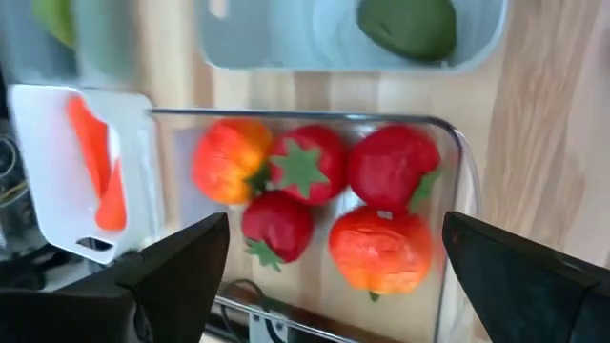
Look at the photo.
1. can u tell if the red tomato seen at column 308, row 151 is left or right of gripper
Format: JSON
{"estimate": "left"}
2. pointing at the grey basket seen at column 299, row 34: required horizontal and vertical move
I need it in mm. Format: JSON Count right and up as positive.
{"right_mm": -18, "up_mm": 79}
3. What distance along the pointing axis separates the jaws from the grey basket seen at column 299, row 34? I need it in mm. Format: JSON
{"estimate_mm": 201}
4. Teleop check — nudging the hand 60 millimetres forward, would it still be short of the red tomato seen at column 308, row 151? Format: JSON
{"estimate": true}
